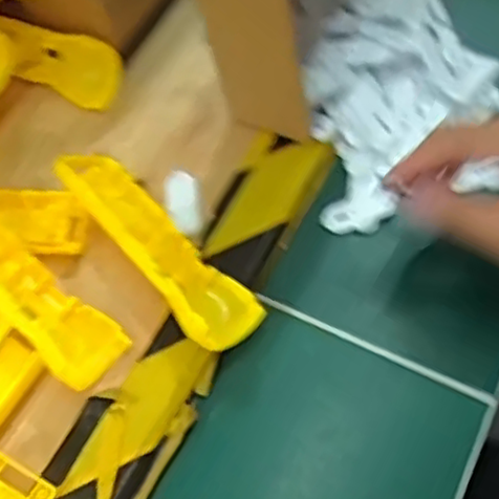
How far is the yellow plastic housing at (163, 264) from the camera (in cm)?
43.5
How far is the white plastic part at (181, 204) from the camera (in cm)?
46.4
